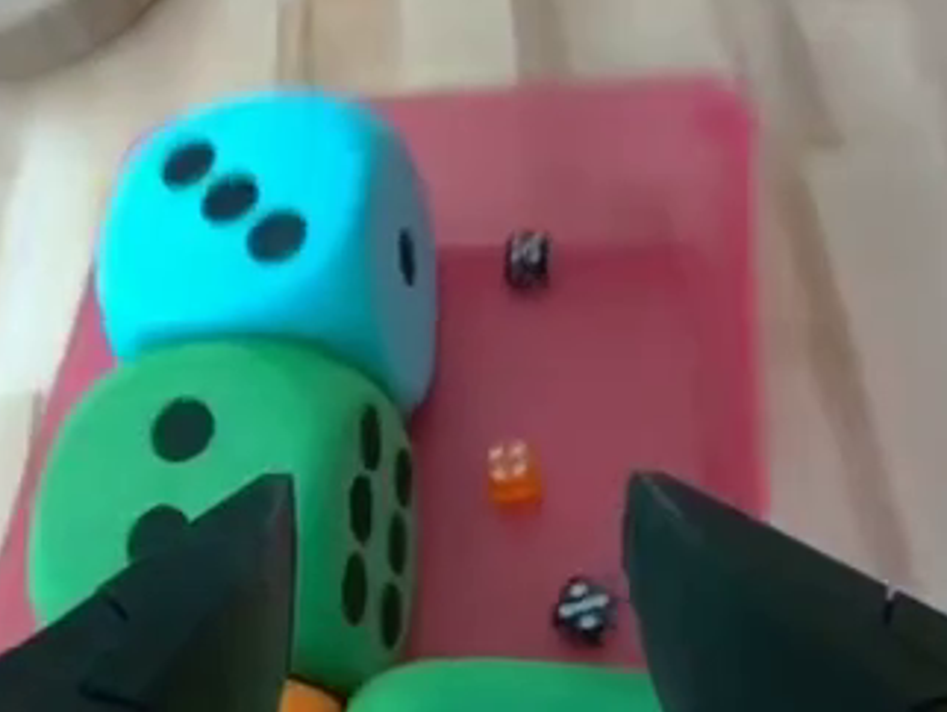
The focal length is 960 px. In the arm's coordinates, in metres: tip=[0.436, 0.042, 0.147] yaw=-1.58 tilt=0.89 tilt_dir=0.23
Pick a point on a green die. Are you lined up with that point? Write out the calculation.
Green die: at (269, 428)
Where the gripper would land, going straight down: (563, 647)
Gap right in the picture ≈ -0.062 m
Gap up in the picture ≈ 0.053 m
Picture right, in the arm's axes = (cos(yaw), sin(yaw)) = (cos(-1.58), sin(-1.58)) = (-0.009, -1.000)
Picture up, in the arm's axes = (-sin(yaw), cos(yaw)) = (1.000, -0.009)
Move = gap right × picture right + gap up × picture up = -0.062 × (-0.009, -1.000) + 0.053 × (1.000, -0.009) = (0.054, 0.062) m
Target = tip + move = (0.436, 0.042) + (0.054, 0.062) = (0.490, 0.104) m
Distance to move = √(0.054² + 0.062²) = 0.082 m
Lined up (within 0.02 m)? 0.082 ≥ 0.02, so no
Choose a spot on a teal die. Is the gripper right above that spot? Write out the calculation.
Teal die: at (269, 245)
Where the gripper would land, going straight down: (563, 647)
Gap right in the picture ≈ -0.065 m
Gap up in the picture ≈ 0.104 m
Picture right, in the arm's axes = (cos(yaw), sin(yaw)) = (cos(-1.58), sin(-1.58)) = (-0.009, -1.000)
Picture up, in the arm's axes = (-sin(yaw), cos(yaw)) = (1.000, -0.009)
Move = gap right × picture right + gap up × picture up = -0.065 × (-0.009, -1.000) + 0.104 × (1.000, -0.009) = (0.105, 0.064) m
Target = tip + move = (0.436, 0.042) + (0.105, 0.064) = (0.541, 0.106) m
Distance to move = √(0.105² + 0.064²) = 0.123 m
Lined up (within 0.02 m)? 0.123 ≥ 0.02, so no
